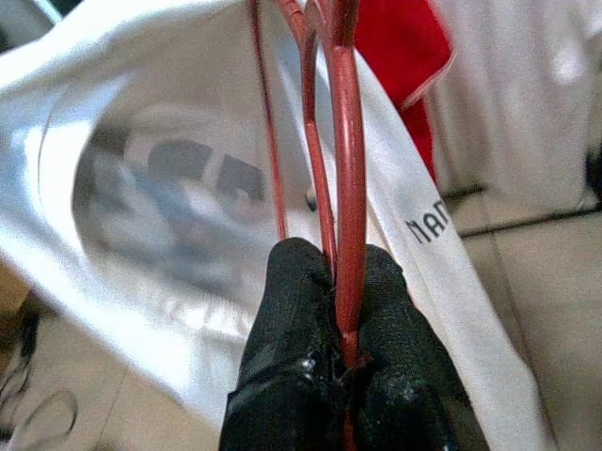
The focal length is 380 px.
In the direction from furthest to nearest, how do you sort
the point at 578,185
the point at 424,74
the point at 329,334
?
the point at 578,185, the point at 424,74, the point at 329,334

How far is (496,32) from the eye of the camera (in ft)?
2.091

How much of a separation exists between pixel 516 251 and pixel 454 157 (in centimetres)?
26.8

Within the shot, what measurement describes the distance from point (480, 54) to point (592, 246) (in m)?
0.503

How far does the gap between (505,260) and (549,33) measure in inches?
19.78

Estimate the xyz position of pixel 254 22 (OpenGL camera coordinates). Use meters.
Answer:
(-0.019, 0.081, -0.153)

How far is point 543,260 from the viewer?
0.856 m

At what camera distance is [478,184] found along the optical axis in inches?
40.02

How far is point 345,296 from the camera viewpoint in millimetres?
64

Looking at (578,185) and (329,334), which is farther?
(578,185)

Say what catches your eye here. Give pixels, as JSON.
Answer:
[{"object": "red hanger", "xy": [340, 141]}]

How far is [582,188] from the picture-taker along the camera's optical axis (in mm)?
854

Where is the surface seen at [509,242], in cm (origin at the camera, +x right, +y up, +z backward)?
(49.6, -5.1, -89.9)

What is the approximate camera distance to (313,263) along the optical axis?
7.7 centimetres

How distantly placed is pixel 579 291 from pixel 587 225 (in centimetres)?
15.5

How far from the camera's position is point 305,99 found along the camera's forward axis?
0.117 metres

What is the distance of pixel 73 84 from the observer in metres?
0.147

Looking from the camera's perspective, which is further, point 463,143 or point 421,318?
point 463,143
